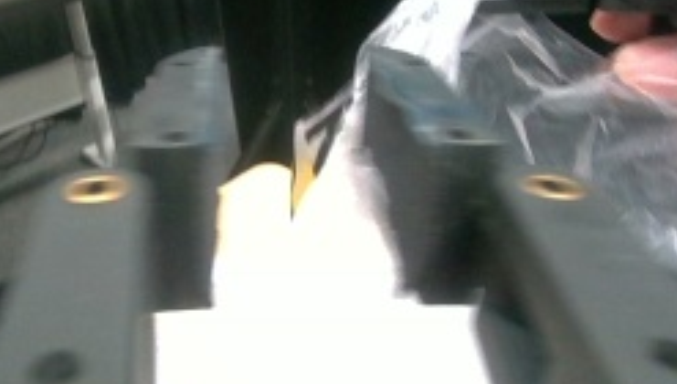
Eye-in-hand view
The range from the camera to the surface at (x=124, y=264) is 0.06 m.
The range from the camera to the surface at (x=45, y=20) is 1.79 m.
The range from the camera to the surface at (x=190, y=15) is 2.03 m.
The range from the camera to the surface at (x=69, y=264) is 0.06 m.
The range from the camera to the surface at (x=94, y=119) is 1.79 m.
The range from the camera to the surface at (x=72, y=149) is 1.99 m.
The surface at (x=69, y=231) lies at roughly 0.07 m from the camera.
